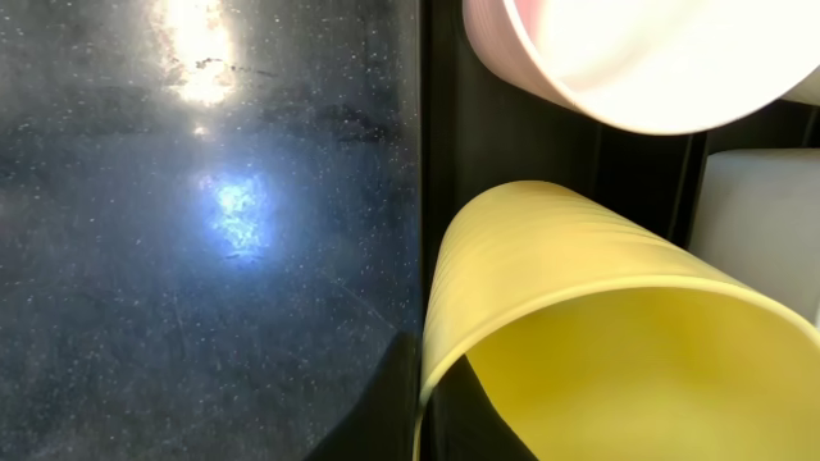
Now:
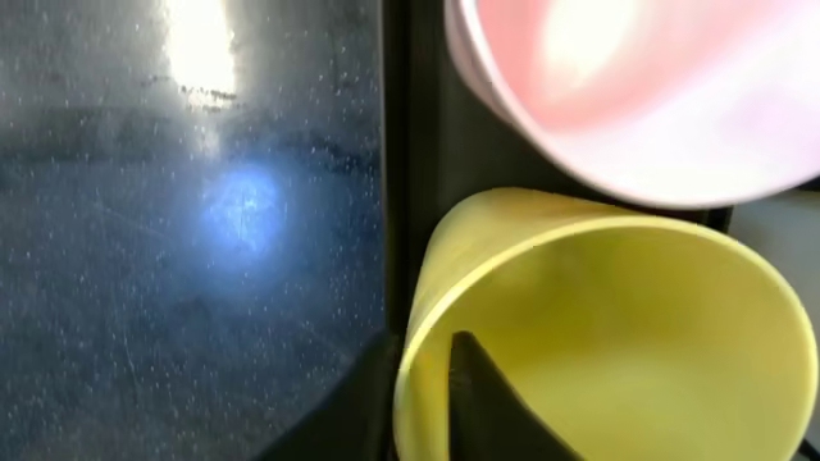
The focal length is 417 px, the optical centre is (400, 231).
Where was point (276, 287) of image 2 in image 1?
[311, 246]
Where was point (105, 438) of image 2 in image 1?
[155, 390]
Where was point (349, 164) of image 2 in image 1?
[377, 134]
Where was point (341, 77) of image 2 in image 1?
[371, 57]
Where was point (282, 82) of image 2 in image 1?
[319, 62]
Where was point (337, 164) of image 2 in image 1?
[367, 134]
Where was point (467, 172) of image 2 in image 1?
[480, 139]
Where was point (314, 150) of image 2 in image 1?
[347, 122]
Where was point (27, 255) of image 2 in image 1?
[89, 220]
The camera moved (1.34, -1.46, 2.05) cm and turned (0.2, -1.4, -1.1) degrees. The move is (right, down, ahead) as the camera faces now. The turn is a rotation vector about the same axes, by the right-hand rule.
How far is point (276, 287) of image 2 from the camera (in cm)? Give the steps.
Same point in image 1: (311, 246)
Lens distortion: small
Without the rotation = (311, 246) rotated by (-0.2, 1.4, 1.1) degrees = (321, 246)
Disparity in x = 321 - 276 = 45 px
Pixels from centre = 321 - 400 = -79 px
Depth = (focal length × move right - pixels from centre × move ahead) / disparity = (417 × 1.34 - (-79) × 2.05) / 45 = (558.78 - (-161.95)) / 45 = 720.73 / 45 = 16.0 cm
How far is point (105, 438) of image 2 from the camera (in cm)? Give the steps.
Same point in image 1: (155, 390)
Lens distortion: small
Without the rotation = (155, 390) rotated by (-0.2, 1.4, 1.1) degrees = (165, 385)
Disparity in x = 165 - 105 = 60 px
Pixels from centre = 165 - 400 = -235 px
Depth = (focal length × move right - pixels from centre × move ahead) / disparity = (417 × 1.34 - (-235) × 2.05) / 60 = (558.78 - (-481.75)) / 60 = 1040.53 / 60 = 17.3 cm
